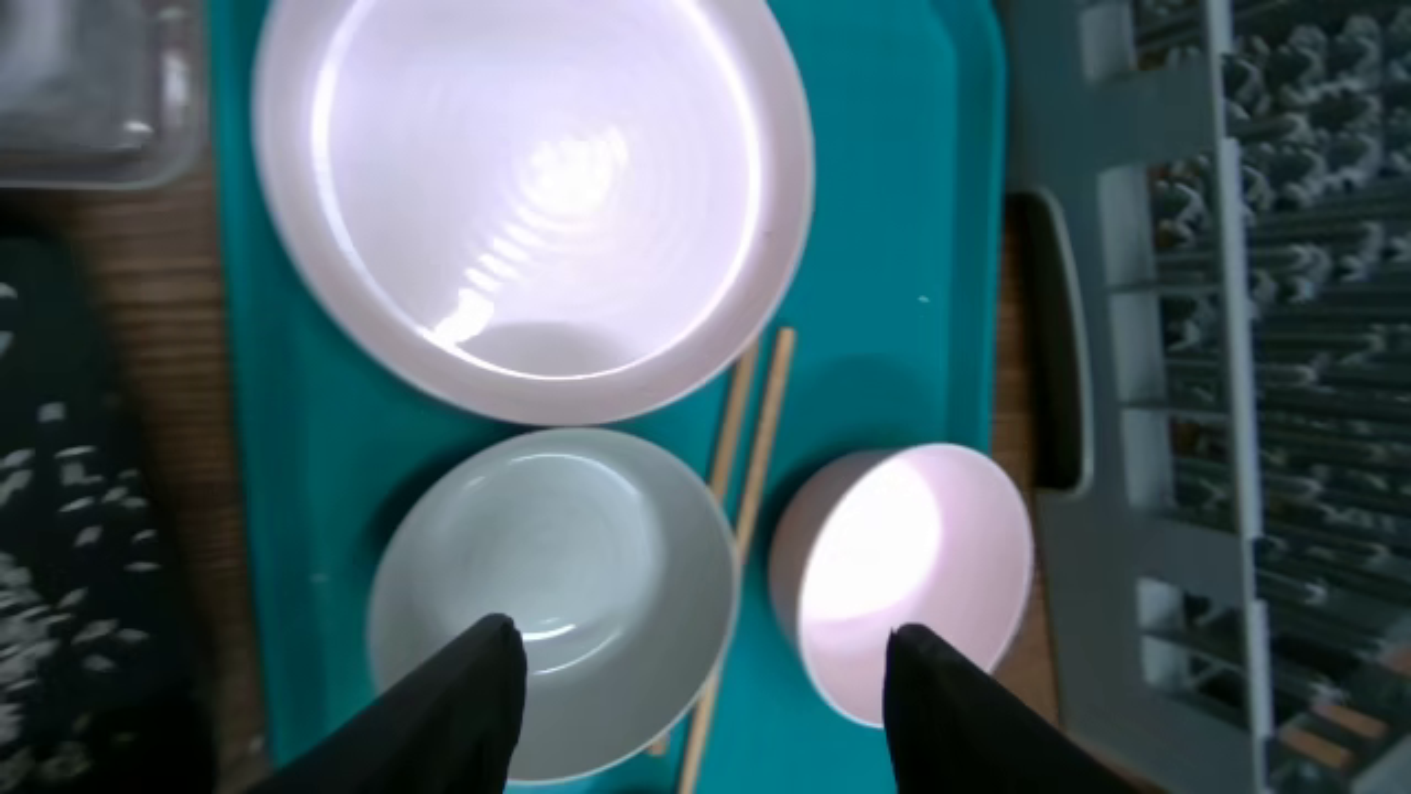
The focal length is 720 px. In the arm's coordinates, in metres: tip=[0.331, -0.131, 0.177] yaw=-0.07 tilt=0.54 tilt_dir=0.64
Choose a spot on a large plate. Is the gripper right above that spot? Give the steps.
Large plate: pixel (530, 199)
Going straight down, the gripper lands at: (505, 446)
Gap right in the picture ~ 0.013 m
Gap up in the picture ~ 0.085 m
Picture right, in the arm's axes = (cos(yaw), sin(yaw)) = (cos(-0.07), sin(-0.07)) = (0.998, -0.070)
Picture up, in the arm's axes = (-sin(yaw), cos(yaw)) = (0.070, 0.998)
Move = gap right * picture right + gap up * picture up = 0.013 * (0.998, -0.070) + 0.085 * (0.070, 0.998) = (0.019, 0.084) m
Goal = tip + move = (0.331, -0.131) + (0.019, 0.084) = (0.350, -0.047) m
Distance to move = sqrt(0.019**2 + 0.084**2) = 0.086 m
Lined up (within 0.02 m)? 0.086 >= 0.02, so no
